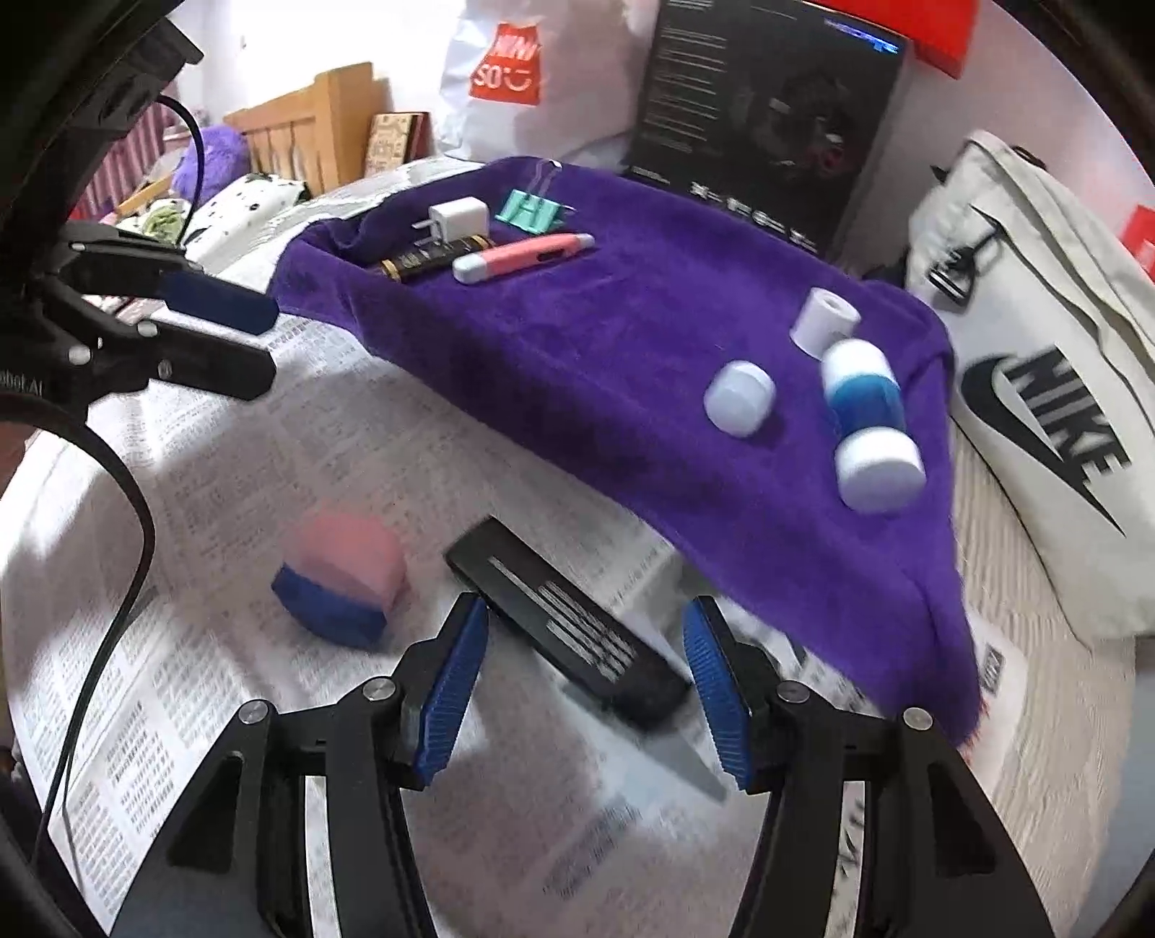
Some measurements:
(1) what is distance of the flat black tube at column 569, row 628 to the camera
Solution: It's 116 millimeters away.
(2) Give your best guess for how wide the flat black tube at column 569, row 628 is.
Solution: Probably around 21 millimeters.
